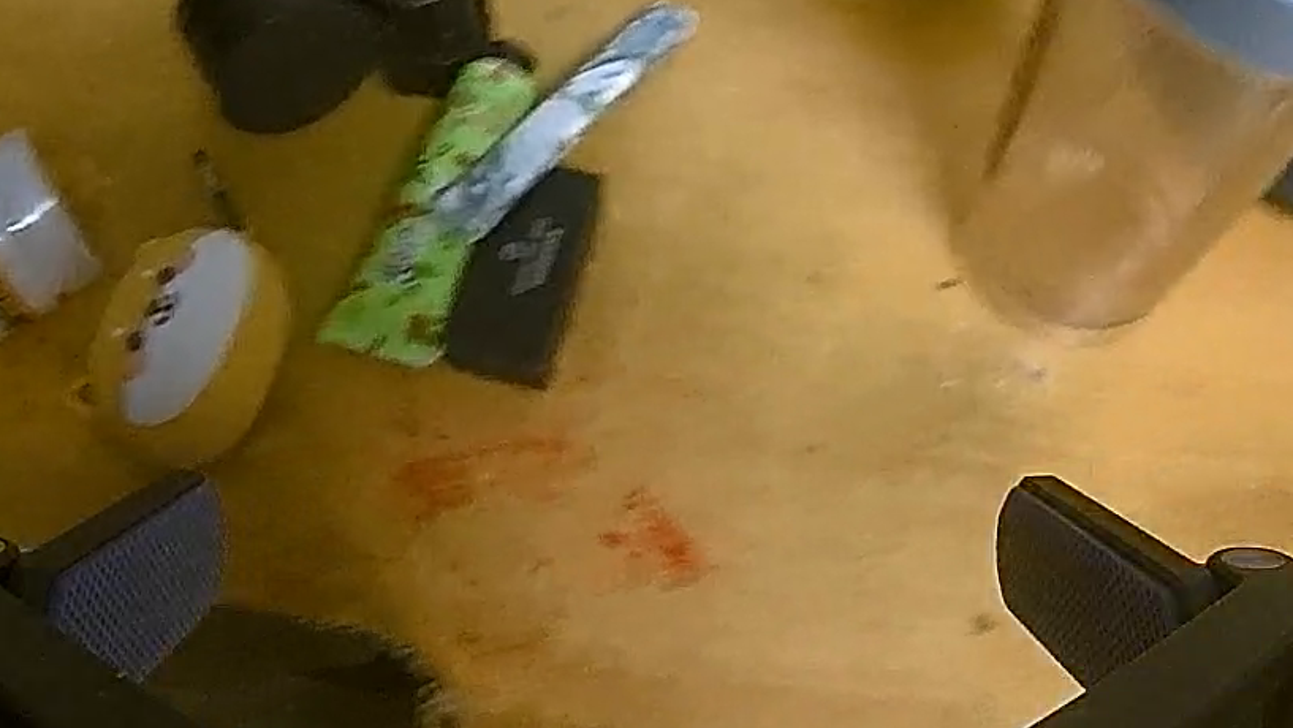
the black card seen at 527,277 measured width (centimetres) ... 3.3
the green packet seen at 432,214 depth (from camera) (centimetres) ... 35.0
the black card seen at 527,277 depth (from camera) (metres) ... 0.346
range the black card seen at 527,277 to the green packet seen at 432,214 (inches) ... 1.3
